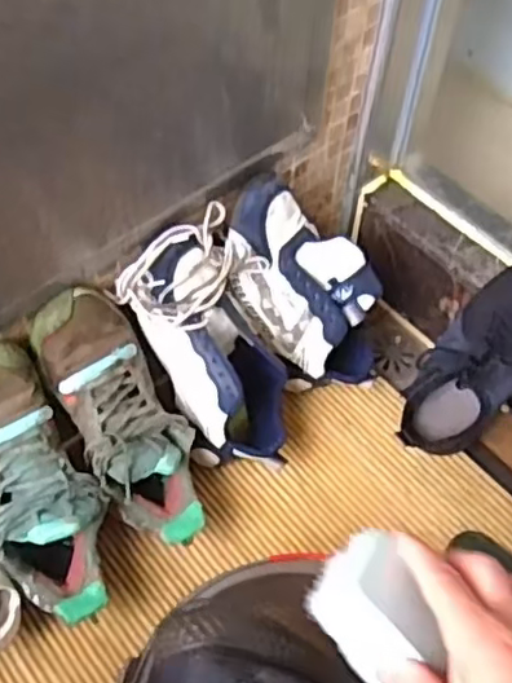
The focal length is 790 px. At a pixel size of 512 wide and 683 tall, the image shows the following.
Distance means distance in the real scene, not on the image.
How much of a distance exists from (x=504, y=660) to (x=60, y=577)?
49.1 cm

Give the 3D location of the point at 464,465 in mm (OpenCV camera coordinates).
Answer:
(241, 143, 928)

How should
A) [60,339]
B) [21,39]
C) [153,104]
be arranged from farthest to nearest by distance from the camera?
[60,339], [153,104], [21,39]

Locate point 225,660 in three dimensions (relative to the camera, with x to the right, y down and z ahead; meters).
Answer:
(-0.020, 0.202, 0.502)

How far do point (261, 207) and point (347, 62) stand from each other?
0.578 ft

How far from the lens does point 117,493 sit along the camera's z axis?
0.771 meters

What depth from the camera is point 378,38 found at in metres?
0.829

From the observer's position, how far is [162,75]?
637 mm

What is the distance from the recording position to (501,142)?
48.89 inches

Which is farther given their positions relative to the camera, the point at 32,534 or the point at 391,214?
the point at 391,214

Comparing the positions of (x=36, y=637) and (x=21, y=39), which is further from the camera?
(x=36, y=637)

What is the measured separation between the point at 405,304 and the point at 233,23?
0.490m

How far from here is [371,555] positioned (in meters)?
0.480

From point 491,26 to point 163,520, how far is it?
864 mm

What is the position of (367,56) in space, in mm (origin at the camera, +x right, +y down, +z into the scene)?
(118, -303, 842)

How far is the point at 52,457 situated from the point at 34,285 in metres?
0.161

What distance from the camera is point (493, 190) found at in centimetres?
125.8

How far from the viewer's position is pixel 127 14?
569 mm

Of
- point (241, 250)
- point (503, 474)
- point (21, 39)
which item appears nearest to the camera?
point (21, 39)

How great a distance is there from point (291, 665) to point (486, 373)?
0.426 m

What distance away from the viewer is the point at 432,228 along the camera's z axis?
0.953m

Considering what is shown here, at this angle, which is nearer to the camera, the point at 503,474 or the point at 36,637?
the point at 36,637

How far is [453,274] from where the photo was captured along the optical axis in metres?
0.938
